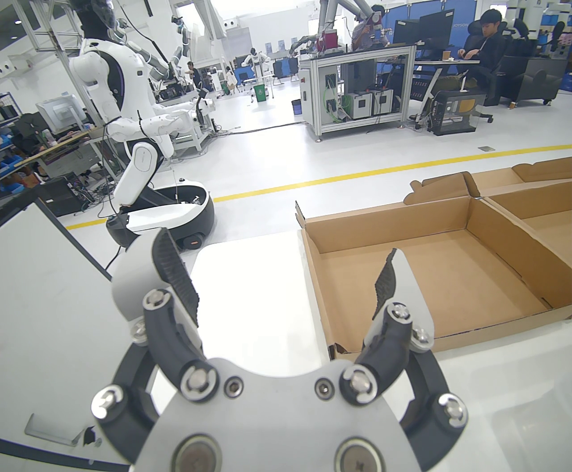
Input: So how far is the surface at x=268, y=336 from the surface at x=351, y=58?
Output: 303.8 cm.
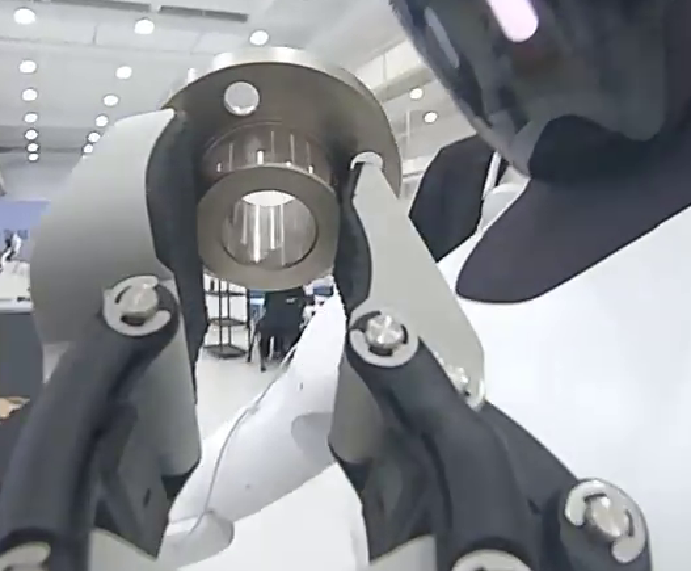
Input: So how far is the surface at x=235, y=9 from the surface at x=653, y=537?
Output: 808.0 cm.
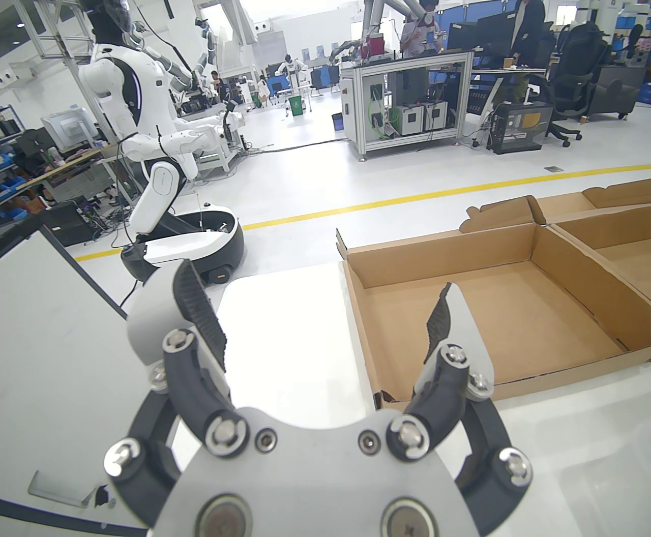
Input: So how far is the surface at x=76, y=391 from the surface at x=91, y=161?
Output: 392.2 cm.
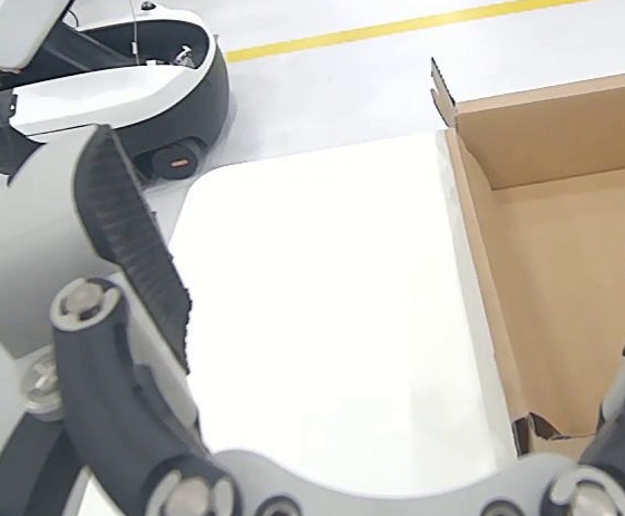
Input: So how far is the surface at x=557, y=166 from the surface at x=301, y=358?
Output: 23.2 cm.
